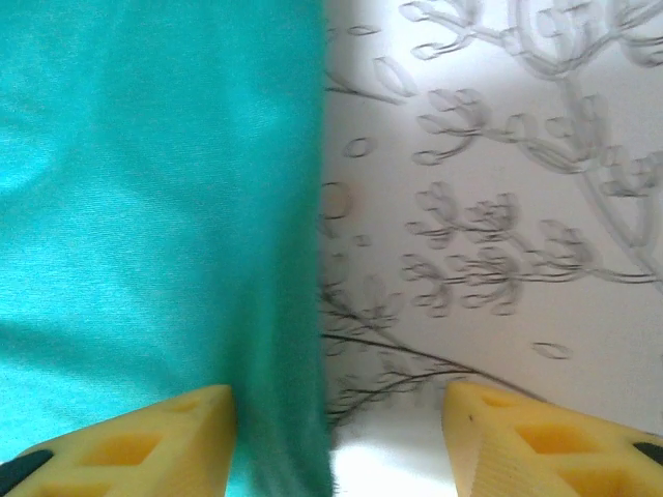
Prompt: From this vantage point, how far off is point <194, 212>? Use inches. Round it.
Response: roughly 4 inches

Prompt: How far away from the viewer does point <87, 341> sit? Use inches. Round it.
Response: roughly 4 inches

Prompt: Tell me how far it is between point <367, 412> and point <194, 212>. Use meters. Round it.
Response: roughly 0.07 meters

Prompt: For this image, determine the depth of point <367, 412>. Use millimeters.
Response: roughly 100 millimeters

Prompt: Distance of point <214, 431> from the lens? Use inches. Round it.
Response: roughly 3 inches

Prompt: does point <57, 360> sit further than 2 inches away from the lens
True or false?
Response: true

